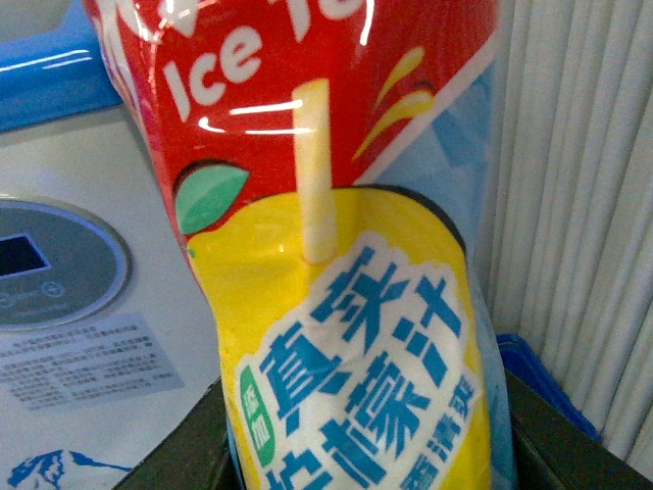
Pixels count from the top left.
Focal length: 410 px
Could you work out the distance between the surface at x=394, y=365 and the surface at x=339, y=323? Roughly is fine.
I get 0.01m.
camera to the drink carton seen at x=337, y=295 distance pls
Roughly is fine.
0.06m.
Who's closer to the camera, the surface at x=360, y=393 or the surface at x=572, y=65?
The surface at x=360, y=393 is closer.
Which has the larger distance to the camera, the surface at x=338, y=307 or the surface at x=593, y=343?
The more distant is the surface at x=593, y=343.
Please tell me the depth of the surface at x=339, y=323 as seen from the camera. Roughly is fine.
0.06m, roughly.
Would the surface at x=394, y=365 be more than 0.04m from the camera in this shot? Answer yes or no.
yes
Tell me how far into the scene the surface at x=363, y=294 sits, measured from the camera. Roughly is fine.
Roughly 0.06m from the viewpoint.
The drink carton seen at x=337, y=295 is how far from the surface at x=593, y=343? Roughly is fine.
My estimate is 0.54m.
